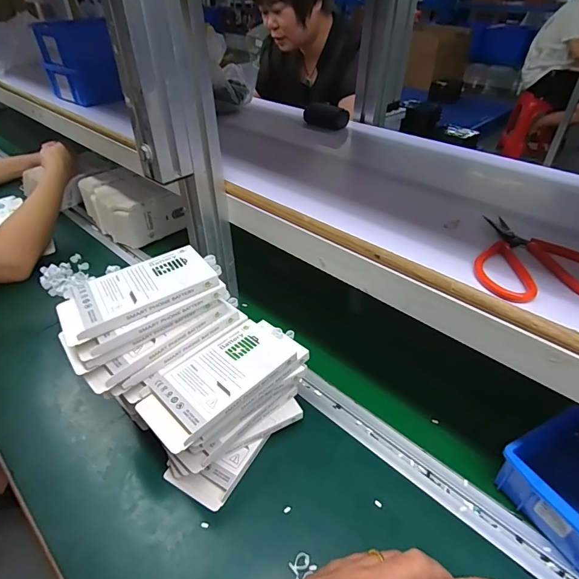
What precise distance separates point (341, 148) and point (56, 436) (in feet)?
1.87

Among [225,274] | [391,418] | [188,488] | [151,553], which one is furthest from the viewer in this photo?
[391,418]

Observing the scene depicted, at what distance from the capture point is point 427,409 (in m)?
0.76

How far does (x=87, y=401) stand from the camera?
0.50m

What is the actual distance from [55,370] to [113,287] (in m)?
0.22

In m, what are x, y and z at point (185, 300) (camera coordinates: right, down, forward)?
(-0.105, 0.011, 0.397)

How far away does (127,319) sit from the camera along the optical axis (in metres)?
0.37

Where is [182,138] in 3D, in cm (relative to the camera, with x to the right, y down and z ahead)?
(-11.0, -15.5, 40.8)

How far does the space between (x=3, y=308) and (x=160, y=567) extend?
50.1 cm

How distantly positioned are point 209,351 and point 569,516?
0.36 metres

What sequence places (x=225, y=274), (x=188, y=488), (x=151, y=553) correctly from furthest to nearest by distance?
(x=225, y=274) → (x=188, y=488) → (x=151, y=553)

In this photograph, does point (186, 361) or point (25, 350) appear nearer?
point (186, 361)

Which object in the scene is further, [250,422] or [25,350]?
[25,350]

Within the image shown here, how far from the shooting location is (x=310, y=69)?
3.702 feet

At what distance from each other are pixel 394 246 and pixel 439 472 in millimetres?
373

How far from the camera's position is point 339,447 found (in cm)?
45.0

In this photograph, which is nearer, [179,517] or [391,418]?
[179,517]

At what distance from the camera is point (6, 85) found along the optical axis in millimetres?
862

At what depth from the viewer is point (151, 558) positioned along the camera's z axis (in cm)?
36.9

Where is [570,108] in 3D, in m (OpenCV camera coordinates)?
(1.518, -0.973, 2.178)

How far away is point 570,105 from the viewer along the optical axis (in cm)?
215.0

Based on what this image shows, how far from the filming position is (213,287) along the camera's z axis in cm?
40.9

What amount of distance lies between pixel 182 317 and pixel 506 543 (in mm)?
381
